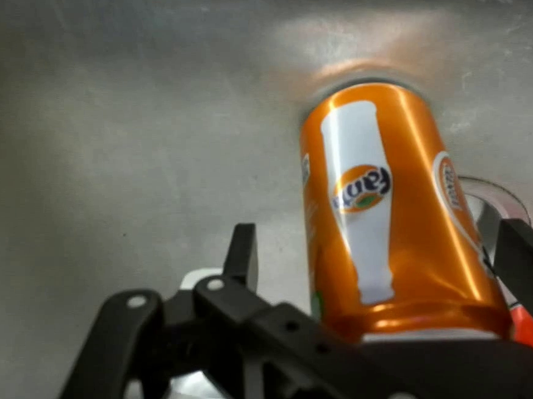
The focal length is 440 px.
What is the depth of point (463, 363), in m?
0.09
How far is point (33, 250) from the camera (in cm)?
16.7
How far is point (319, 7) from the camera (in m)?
0.15
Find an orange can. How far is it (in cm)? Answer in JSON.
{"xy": [403, 282], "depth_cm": 12.3}
